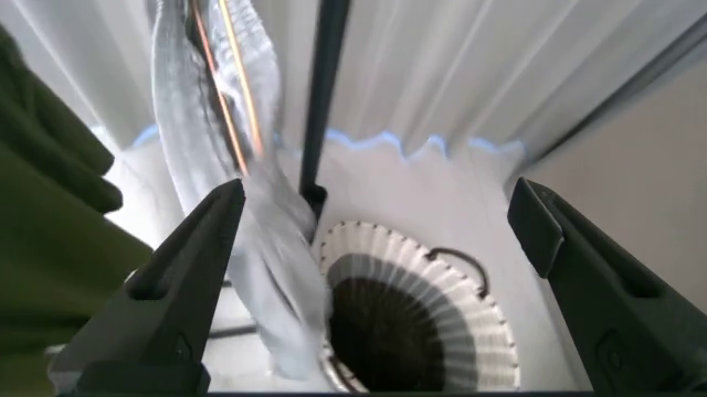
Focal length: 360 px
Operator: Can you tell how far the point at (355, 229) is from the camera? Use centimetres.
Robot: 83.0 cm
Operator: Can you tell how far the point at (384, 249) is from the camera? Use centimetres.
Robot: 87.7 cm
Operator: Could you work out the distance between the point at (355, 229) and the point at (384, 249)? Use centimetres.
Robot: 10.2 cm
